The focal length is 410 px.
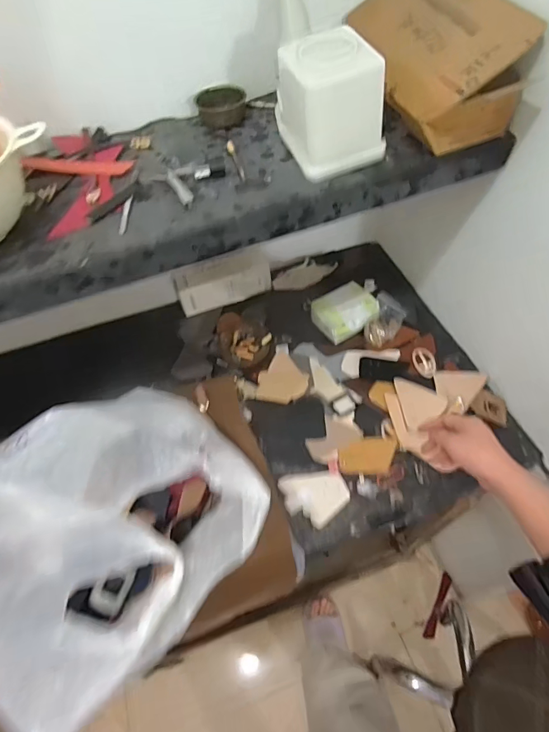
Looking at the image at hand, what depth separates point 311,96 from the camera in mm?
479

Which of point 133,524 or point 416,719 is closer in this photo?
point 133,524

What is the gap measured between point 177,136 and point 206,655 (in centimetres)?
137.0

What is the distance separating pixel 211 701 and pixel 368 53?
153.2 cm

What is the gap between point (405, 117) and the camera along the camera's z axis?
57.5 centimetres

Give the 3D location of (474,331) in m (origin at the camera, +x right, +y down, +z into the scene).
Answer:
(0.390, -0.067, 0.807)

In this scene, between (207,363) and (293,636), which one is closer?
(207,363)

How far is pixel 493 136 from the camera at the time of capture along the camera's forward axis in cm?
58.2

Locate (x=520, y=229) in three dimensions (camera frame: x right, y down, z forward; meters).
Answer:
(0.374, -0.207, 0.632)

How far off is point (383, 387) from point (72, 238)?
587 millimetres

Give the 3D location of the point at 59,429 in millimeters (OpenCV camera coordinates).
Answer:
(-310, 91, 598)

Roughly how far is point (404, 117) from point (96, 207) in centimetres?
43.9

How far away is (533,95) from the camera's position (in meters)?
0.55

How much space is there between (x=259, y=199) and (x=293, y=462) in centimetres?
44.3

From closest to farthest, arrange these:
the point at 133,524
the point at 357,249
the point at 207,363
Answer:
the point at 133,524 → the point at 207,363 → the point at 357,249

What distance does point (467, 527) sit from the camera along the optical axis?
3.879 feet

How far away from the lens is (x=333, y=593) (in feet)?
4.12

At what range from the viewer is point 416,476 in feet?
2.35

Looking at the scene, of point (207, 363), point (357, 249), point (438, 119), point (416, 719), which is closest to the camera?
point (438, 119)

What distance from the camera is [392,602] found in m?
1.25

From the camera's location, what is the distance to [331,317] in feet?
2.79

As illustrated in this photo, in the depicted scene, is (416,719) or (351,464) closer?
(351,464)

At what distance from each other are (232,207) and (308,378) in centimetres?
39.7
